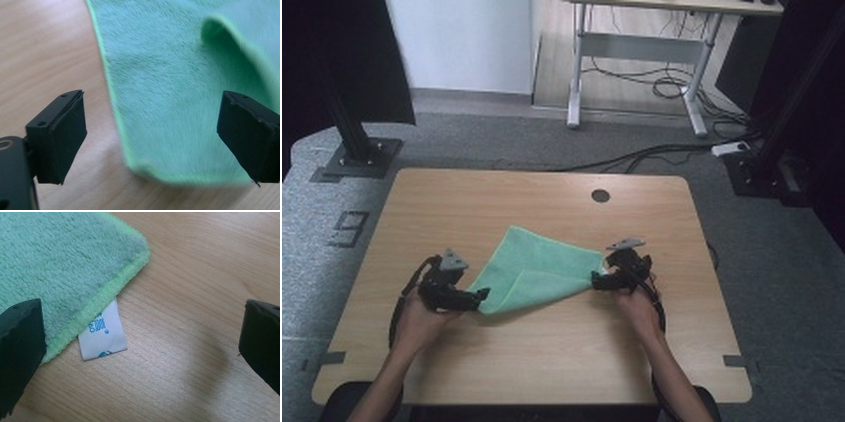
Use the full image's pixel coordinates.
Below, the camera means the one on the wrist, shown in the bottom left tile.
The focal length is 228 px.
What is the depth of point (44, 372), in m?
0.095
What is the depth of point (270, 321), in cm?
7.3
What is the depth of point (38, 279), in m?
0.111
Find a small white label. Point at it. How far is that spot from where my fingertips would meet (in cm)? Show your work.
Where the fingertips would meet: at (140, 309), depth ≈ 11.2 cm
Small white label: at (104, 336), depth ≈ 10.3 cm
Ahead = object depth - fingertip depth = 10.3 - 11.2 = -0.9 cm
Right of the fingertips ≈ -1.7 cm
Down from the fingertips ≈ 1.2 cm
Distance = √(ahead² + right² + down²) = √((-0.9)² + (-1.7)² + 1.2²) = 2.3 cm
